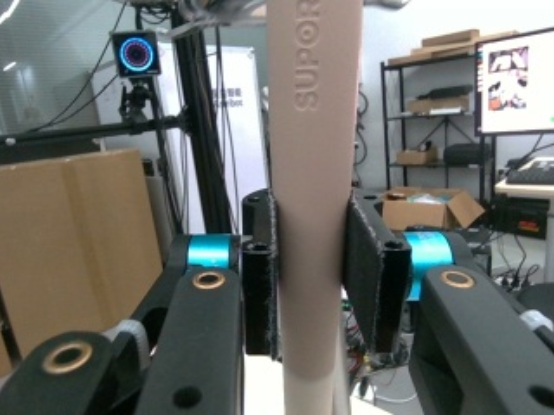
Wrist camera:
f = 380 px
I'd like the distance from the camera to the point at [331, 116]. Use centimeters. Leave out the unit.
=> 8.3
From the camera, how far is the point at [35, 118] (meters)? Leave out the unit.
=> 2.504
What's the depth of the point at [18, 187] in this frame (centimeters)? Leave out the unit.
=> 164.0
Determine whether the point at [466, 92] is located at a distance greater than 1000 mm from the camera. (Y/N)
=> Y
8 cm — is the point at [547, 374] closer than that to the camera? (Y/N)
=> Y
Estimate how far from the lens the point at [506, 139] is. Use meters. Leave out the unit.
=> 2.569
